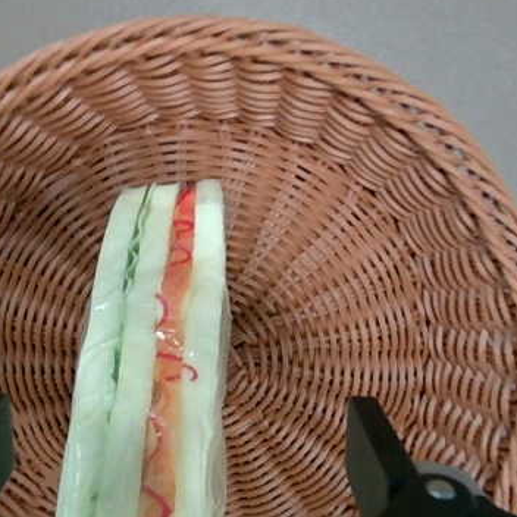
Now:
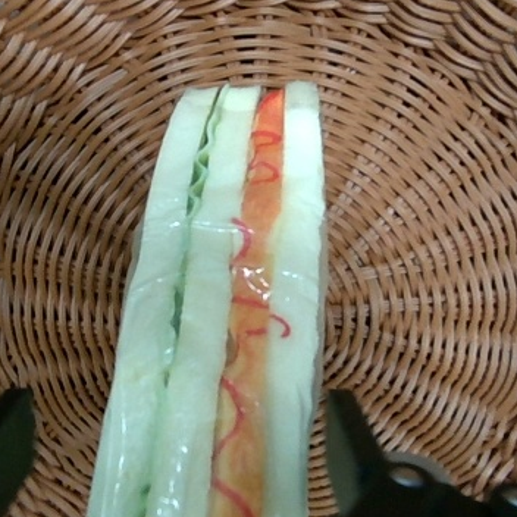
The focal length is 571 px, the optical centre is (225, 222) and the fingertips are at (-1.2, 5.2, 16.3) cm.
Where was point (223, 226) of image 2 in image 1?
[149, 301]
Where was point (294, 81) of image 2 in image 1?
[204, 179]
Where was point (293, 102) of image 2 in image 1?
[202, 197]
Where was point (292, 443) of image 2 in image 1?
[197, 456]
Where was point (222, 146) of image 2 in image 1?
[149, 235]
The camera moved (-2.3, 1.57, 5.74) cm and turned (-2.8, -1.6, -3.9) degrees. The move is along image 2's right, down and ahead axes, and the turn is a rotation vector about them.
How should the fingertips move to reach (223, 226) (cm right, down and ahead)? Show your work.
Match in image 1: (149, 301)
Lens distortion: small
With the camera's turn undone = (149, 301) rotated by (2.8, 1.6, 3.9) degrees = (161, 268)
Parallax in x = 161 - 223 = -62 px
Pixels from centre = 161 - 225 = -64 px
Depth = (focal length * move right - pixels from centre * move ahead) / parallax = (571 * (-2.3) - (-64) * 5.74) / (-62) = (-1313.3 - (-367.36)) / (-62) = -945.94 / (-62) = 15.3 cm
Right of the camera = (x - centre x) * depth / focal length = (223 - 225) * 15.3 / 571 = -0.1 cm
Down from the camera = (y - centre y) * depth / focal length = (226 - 222) * 15.3 / 571 = 0.1 cm
From the fingertips = (right, down, depth) - fingertips = (-0.1, 0.1, 15.3) - (-1.2, 5.2, 16.3) = (1.1, -5.1, -1.0) cm
Between the fingers? no
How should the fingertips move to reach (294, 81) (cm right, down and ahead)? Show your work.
Match in image 1: (204, 179)
Lens distortion: small
With the camera's turn undone = (204, 179) rotated by (2.8, 1.6, 3.9) degrees = (224, 150)
Parallax in x = 224 - 294 = -70 px
Pixels from centre = 224 - 225 = -1 px
Depth = (focal length * move right - pixels from centre * move ahead) / parallax = (571 * (-2.3) - (-1) * 5.74) / (-70) = (-1313.3 - (-5.74)) / (-70) = -1307.56 / (-70) = 18.7 cm
Right of the camera = (x - centre x) * depth / focal length = (294 - 225) * 18.7 / 571 = 2.3 cm
Down from the camera = (y - centre y) * depth / focal length = (81 - 222) * 18.7 / 571 = -4.6 cm
From the fingertips = (right, down, depth) - fingertips = (2.3, -4.6, 18.7) - (-1.2, 5.2, 16.3) = (3.5, -9.8, 2.4) cm
Between the fingers? no
